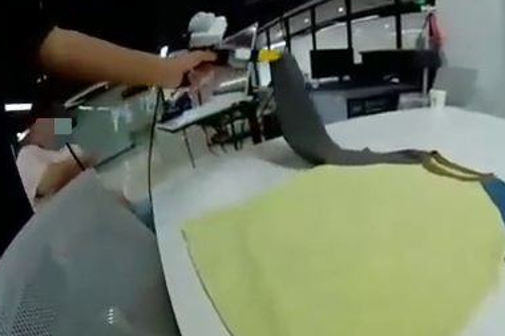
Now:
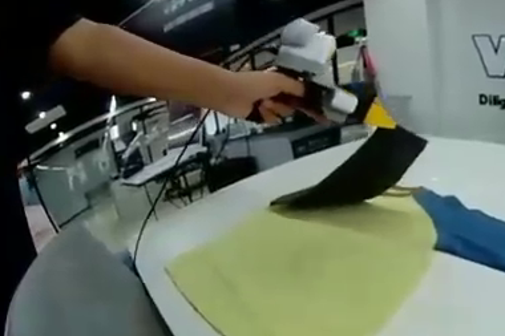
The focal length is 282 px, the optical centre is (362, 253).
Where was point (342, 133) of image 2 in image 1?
[400, 99]
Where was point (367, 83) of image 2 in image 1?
[432, 51]
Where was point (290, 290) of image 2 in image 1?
[324, 285]
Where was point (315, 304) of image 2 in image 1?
[353, 312]
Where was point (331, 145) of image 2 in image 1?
[387, 110]
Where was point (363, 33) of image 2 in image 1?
[431, 2]
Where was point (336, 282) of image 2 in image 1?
[383, 284]
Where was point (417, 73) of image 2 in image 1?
[485, 49]
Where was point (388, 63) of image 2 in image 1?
[456, 34]
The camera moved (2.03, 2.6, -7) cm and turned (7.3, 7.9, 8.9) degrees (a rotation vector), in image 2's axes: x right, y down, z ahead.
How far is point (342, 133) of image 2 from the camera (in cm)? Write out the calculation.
In image 1: (400, 99)
Lens distortion: too large to triangulate
Depth by eye: about 248.6 cm
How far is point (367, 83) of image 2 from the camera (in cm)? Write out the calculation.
In image 1: (432, 51)
Lens distortion: too large to triangulate
Depth by eye: about 245.9 cm
